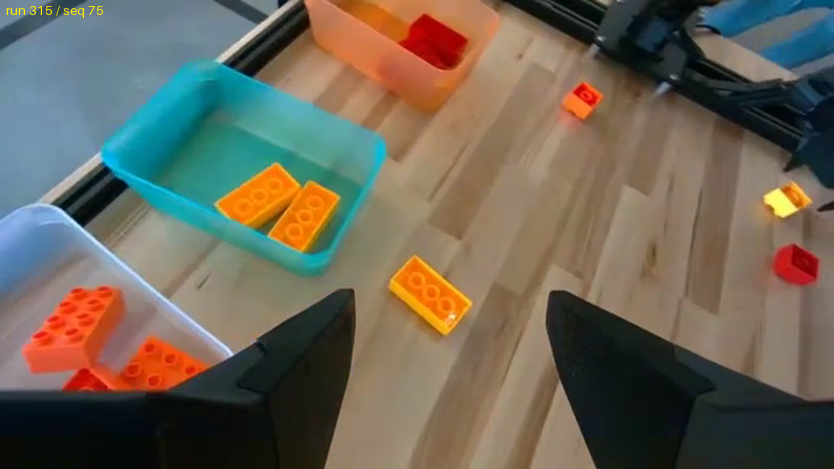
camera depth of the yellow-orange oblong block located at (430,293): 0.358 m
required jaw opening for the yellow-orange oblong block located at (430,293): 0.039 m
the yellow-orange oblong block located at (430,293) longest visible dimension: 0.068 m
